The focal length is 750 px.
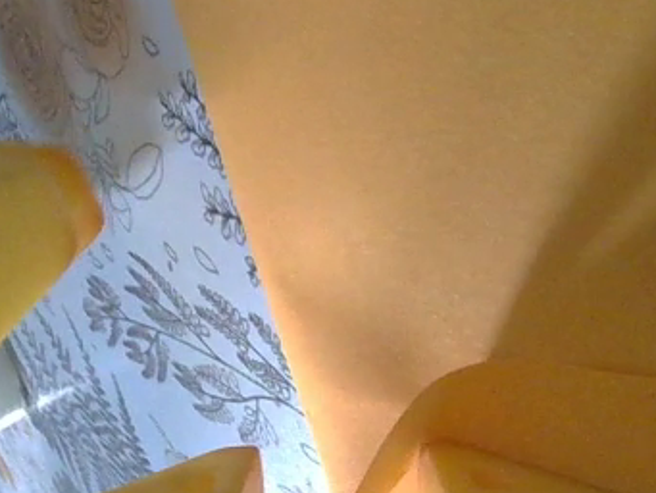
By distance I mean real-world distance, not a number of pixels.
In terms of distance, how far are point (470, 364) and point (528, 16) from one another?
38 mm

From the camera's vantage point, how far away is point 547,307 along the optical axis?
71 mm

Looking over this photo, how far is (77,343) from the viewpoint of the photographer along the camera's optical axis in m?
0.219

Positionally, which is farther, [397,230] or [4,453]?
[4,453]

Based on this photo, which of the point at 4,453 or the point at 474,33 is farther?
the point at 4,453

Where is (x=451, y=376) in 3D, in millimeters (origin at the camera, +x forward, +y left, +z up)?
(83, -14, -14)

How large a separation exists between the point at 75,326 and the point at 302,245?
0.442 feet

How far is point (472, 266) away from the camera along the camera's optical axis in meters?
0.076

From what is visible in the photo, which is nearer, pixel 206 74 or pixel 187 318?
pixel 206 74

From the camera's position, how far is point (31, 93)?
0.167 meters

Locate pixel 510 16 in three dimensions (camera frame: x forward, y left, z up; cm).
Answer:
(6.1, -1.5, 1.9)

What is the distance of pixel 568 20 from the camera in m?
0.057

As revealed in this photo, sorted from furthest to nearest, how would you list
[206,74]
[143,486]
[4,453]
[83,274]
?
[4,453] → [83,274] → [206,74] → [143,486]

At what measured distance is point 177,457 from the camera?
0.187 meters

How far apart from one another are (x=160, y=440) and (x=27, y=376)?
0.135 meters

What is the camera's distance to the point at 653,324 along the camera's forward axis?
6.3 centimetres

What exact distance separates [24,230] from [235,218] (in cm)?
3.1

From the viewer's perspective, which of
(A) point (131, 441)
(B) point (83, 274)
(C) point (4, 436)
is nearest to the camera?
(B) point (83, 274)

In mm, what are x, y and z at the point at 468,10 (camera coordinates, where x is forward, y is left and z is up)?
(64, -12, 21)

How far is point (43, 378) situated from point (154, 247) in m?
0.159

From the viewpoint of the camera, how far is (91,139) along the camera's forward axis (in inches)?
5.88

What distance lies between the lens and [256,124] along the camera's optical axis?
98 mm
